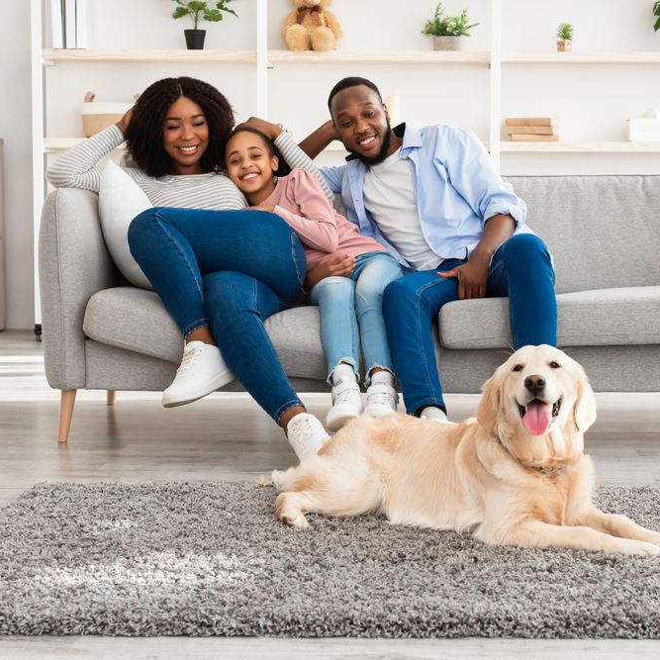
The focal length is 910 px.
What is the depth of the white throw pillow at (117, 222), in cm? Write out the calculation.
Opposite edges: (109, 160), (152, 288)
True size: about 37.0 cm
Apparent size = sqrt((152 - 109)^2 + (288 - 160)^2) = 135 px
Distance from the camera = focal length * true size / apparent size = 910 * 37.0 / 135 = 249.4 cm
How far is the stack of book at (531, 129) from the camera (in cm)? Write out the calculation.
Opposite edges: (506, 129), (557, 129)
True size: about 26.3 cm
Apparent size = 557 - 506 = 51 px
Distance from the camera = focal length * true size / apparent size = 910 * 26.3 / 51 = 469.3 cm
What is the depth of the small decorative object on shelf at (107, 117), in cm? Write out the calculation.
Opposite edges: (82, 104), (133, 104)
True size: about 25.9 cm
Apparent size = 133 - 82 = 51 px
Distance from the camera = focal length * true size / apparent size = 910 * 25.9 / 51 = 462.1 cm
